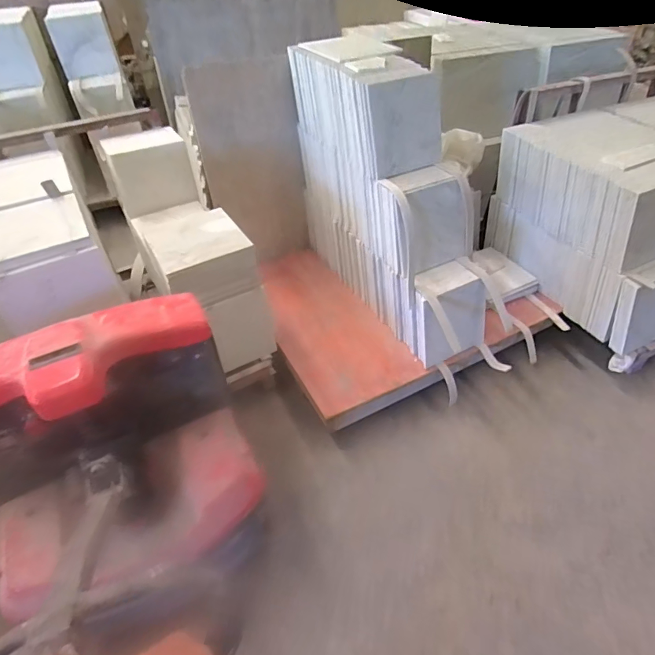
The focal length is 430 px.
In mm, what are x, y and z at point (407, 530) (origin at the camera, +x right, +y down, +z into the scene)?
(267, 676, 1449)

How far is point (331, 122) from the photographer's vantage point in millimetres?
1765

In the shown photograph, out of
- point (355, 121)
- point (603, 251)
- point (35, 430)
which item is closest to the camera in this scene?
point (35, 430)

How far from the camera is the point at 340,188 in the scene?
1898mm

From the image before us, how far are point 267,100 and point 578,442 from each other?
6.535 ft

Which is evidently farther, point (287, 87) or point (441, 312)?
point (287, 87)

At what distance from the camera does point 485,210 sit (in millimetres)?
2453

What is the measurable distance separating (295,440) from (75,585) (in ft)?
3.633

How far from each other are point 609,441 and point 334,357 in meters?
1.194

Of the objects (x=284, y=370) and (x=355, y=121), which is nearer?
(x=355, y=121)

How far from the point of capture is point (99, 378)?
3.328 ft

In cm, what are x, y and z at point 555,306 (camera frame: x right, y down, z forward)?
(111.6, -10.4, 213.0)

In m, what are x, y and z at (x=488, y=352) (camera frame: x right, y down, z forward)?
(0.692, 0.108, 1.872)

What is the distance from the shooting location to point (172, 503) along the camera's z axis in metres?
1.068

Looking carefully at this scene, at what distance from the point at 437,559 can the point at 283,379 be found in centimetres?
87.4

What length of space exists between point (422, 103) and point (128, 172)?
1234 mm

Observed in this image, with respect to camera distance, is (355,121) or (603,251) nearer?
(355,121)

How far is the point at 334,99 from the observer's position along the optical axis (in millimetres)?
1692

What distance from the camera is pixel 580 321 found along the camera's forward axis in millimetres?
2048

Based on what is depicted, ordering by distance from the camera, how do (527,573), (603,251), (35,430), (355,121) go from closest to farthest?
(35,430) < (527,573) < (355,121) < (603,251)

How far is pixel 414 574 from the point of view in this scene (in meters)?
1.377

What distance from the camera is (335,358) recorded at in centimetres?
185.0

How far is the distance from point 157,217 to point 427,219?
1.208m
